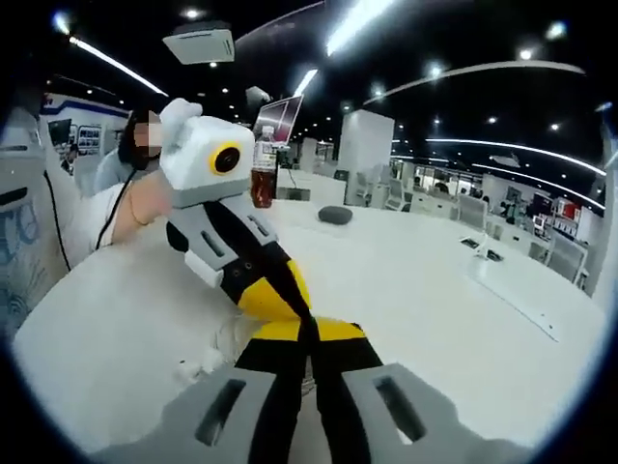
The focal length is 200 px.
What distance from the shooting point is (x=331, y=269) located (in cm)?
25.2

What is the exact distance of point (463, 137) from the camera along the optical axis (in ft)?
12.284

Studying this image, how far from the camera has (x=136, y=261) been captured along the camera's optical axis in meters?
0.183

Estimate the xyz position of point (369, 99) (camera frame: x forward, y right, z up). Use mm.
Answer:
(3683, 1357, 2885)

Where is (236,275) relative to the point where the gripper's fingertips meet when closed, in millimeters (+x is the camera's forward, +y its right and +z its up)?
(7, -62, 23)

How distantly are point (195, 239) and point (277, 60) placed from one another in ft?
12.467

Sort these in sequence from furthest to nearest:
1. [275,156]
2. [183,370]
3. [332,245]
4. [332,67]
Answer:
[332,67], [275,156], [332,245], [183,370]

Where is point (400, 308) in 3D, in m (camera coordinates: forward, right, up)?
(0.181, 0.094, -0.080)

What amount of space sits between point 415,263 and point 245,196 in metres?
0.271

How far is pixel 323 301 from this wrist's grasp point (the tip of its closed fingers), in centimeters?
5.9

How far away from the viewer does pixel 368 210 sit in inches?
27.66

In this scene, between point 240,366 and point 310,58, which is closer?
point 240,366

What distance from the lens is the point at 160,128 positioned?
0.110 metres

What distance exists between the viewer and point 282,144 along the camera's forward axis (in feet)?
2.448

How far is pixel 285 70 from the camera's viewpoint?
2905 millimetres

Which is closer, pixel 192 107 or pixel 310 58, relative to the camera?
pixel 192 107

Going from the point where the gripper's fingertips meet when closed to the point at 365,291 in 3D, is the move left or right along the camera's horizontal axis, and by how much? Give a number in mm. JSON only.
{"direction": "right", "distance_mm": 51}

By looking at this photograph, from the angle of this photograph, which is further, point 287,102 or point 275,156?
point 287,102

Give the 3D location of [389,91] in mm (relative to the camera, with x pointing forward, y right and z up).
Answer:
(3095, 1608, 2723)

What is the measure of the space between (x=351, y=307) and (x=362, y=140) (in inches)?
187.56

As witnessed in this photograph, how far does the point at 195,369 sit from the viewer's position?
9.0 centimetres

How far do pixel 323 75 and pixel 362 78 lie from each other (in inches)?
29.48

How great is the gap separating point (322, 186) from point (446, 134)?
4.430 m

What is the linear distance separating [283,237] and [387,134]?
5.007m

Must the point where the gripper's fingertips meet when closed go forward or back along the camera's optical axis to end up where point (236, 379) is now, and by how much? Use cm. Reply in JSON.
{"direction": "back", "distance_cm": 7.5}

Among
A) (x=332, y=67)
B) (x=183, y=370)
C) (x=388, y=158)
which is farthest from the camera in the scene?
(x=388, y=158)

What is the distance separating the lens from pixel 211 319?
13.8cm
